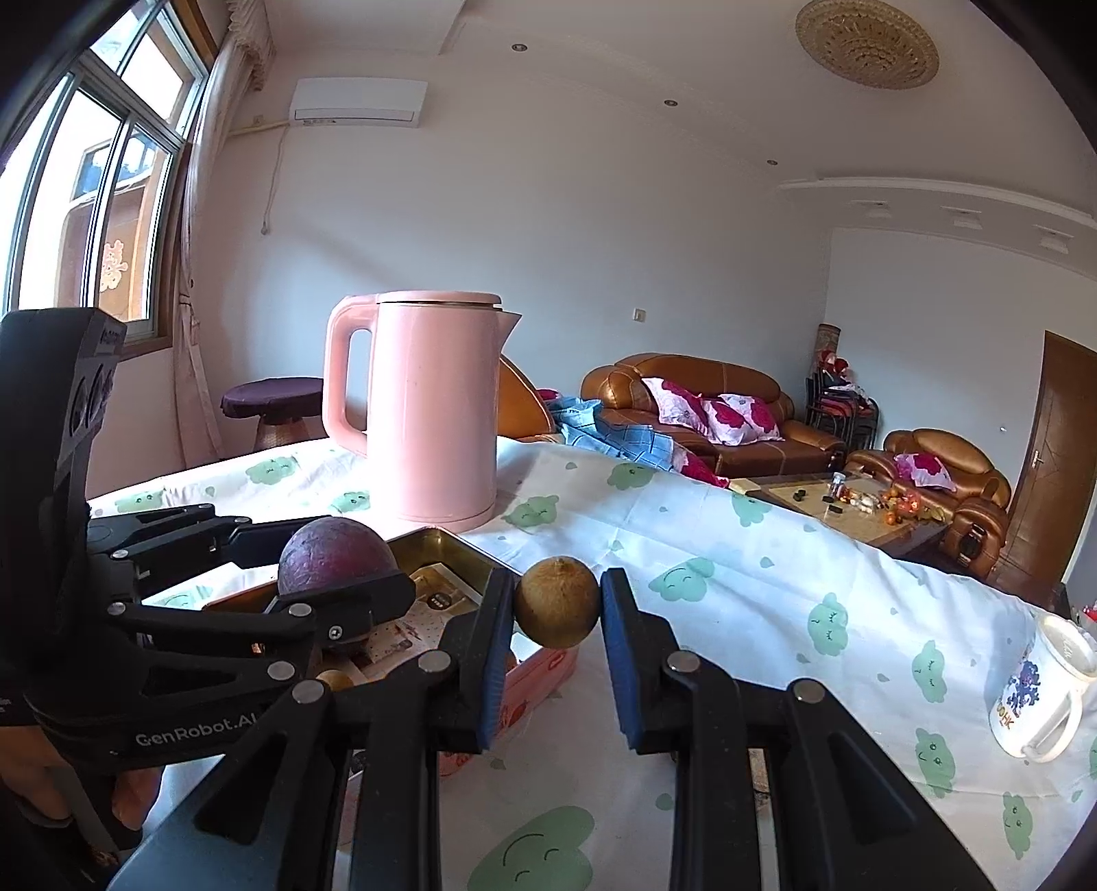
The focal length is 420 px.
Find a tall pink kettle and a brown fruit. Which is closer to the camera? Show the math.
Tall pink kettle: at (432, 422), depth: about 36.7 cm
Brown fruit: at (557, 598), depth: about 10.7 cm
Compare the depths: 10.7 < 36.7
Answer: brown fruit
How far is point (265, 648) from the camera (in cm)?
8.5
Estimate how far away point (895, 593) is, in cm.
28.5
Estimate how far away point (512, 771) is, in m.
0.175
